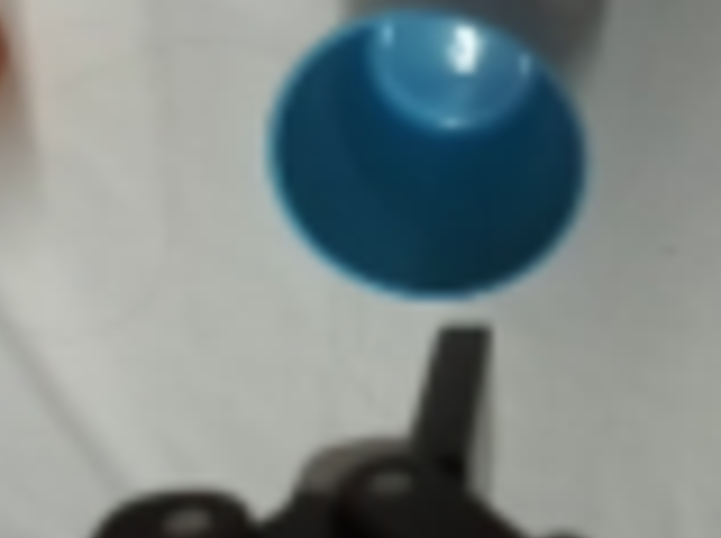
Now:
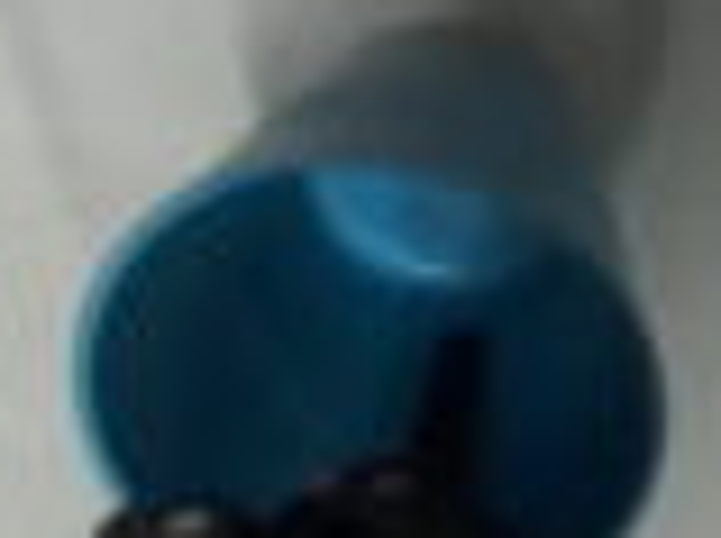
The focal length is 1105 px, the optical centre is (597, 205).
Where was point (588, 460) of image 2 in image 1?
[534, 205]
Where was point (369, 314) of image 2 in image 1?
[394, 131]
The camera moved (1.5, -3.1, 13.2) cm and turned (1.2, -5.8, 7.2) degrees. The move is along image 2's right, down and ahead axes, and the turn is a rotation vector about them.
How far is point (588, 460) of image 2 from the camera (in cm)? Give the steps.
In image 1: (534, 205)
Lens distortion: small
Without the rotation = (534, 205) rotated by (-1.2, 5.8, -7.2) degrees = (648, 229)
Shift in y = 229 − 460 = -231 px
Pixels from centre = 229 − 205 = 24 px
Depth = (focal length × move down − pixels from centre × move ahead) / shift = (1105 × (-3.1) − 24 × 13.2) / (-231) = (-3425.5 − 316.8) / (-231) = -3742.3 / (-231) = 16.2 cm
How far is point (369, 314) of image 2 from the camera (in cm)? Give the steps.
In image 1: (394, 131)
Lens distortion: small
Without the rotation = (394, 131) rotated by (-1.2, 5.8, -7.2) degrees = (502, 174)
Shift in y = 174 − 314 = -140 px
Pixels from centre = 174 − 205 = -31 px
Depth = (focal length × move down − pixels from centre × move ahead) / shift = (1105 × (-3.1) − (-31) × 13.2) / (-140) = (-3425.5 − (-409.2)) / (-140) = -3016.3 / (-140) = 21.5 cm
